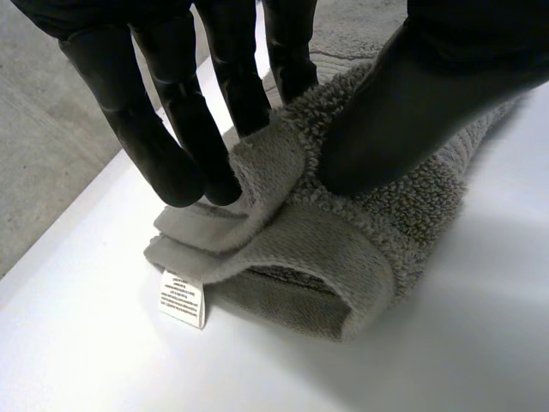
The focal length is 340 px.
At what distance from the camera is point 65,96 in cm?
56.0

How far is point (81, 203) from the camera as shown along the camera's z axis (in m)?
0.53

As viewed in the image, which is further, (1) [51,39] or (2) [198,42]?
(2) [198,42]

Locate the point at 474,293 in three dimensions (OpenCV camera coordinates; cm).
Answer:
(10.5, 4.5, 17.6)

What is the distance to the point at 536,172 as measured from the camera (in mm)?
213

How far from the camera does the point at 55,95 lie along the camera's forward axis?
55.0 centimetres

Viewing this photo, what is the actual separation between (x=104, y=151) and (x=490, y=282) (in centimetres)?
62.0

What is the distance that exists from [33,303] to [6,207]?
262 millimetres

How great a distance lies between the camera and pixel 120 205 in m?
0.40

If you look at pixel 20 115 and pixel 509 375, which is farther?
pixel 20 115

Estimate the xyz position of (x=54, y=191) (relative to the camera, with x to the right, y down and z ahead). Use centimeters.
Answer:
(-37.1, -2.9, 56.2)

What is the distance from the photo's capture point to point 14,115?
51.8cm

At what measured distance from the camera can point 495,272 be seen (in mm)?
179

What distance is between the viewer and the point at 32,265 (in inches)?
17.92

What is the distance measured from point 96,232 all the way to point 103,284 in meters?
0.11

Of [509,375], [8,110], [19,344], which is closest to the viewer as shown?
[509,375]

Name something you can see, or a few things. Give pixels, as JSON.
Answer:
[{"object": "towel", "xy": [369, 241]}, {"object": "white tag", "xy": [182, 297]}]

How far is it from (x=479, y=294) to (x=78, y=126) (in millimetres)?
628
